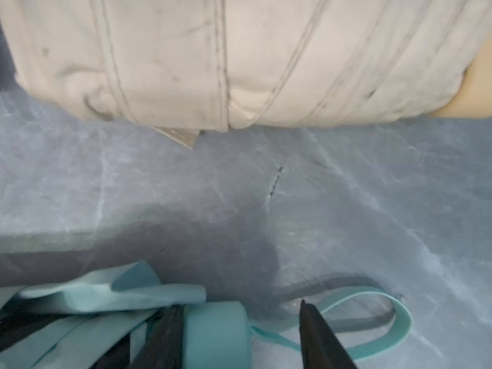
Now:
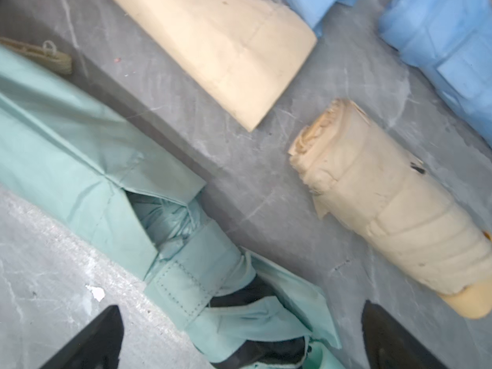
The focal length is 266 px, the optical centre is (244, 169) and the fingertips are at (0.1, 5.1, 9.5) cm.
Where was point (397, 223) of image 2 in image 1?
[271, 57]
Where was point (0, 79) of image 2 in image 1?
out of view
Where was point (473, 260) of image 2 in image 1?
[451, 14]
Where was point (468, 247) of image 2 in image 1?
out of view
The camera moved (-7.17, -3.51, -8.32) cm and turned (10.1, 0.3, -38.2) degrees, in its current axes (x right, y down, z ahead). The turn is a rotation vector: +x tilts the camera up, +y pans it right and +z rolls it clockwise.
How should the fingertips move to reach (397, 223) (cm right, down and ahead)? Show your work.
Match in image 1: (271, 57)
Lens distortion: small
Without the rotation = (271, 57) rotated by (-10.1, -0.3, 38.2) degrees = (314, 143)
Disparity in x = 314 - 397 = -83 px
Pixels from centre = 314 - 244 = 70 px
Depth = (focal length × move right - pixels from centre × move ahead) / disparity = (266 × (-7.17) - 70 × (-8.32)) / (-83) = (-1907.22 - (-582.4)) / (-83) = -1324.82 / (-83) = 16.0 cm
Right of the camera ≈ 9.2 cm
Down from the camera ≈ 3.0 cm
From the fingertips = (right, down, depth) - fingertips = (9.2, 3.0, 16.0) - (0.1, 5.1, 9.5) = (9.1, -2.1, 6.5) cm
Between the fingers? no
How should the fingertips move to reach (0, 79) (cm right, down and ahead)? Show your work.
Match in image 1: out of view, so can't triangulate
Depth by eye ≈ 14.2 cm
Right of the camera ≈ -13.1 cm
Down from the camera ≈ -4.5 cm
From the fingertips = (right, down, depth) - fingertips = (-13.1, -4.5, 14.2) - (0.1, 5.1, 9.5) = (-13.2, -9.6, 4.7) cm
Between the fingers? no
